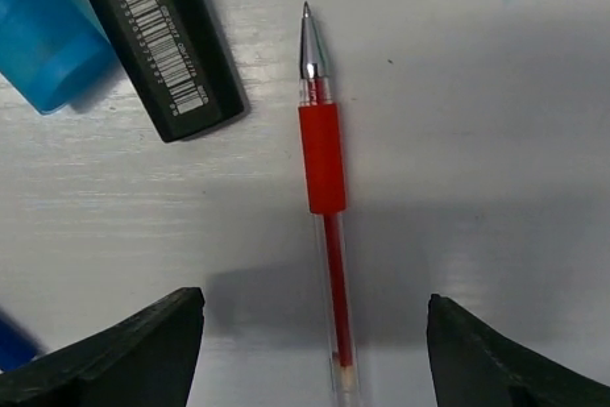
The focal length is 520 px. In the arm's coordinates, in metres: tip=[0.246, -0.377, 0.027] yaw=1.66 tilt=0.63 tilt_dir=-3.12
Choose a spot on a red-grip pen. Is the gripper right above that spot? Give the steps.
Red-grip pen: pixel (319, 109)
Spot straight below the gripper: (310, 294)
Offset right in the picture: about 0.003 m
Offset up in the picture: about 0.054 m
Picture right, in the arm's axes = (cos(yaw), sin(yaw)) = (cos(1.66), sin(1.66)) = (-0.089, 0.996)
Picture up, in the arm's axes = (-sin(yaw), cos(yaw)) = (-0.996, -0.089)
Move = offset right * picture right + offset up * picture up = 0.003 * (-0.089, 0.996) + 0.054 * (-0.996, -0.089) = (-0.054, -0.002) m
New position = tip + move = (0.246, -0.377) + (-0.054, -0.002) = (0.192, -0.379) m
Distance to move = sqrt((-0.054)^2 + (-0.002)^2) = 0.054 m
Lined up (within 0.02 m)? 0.054 >= 0.02, so no
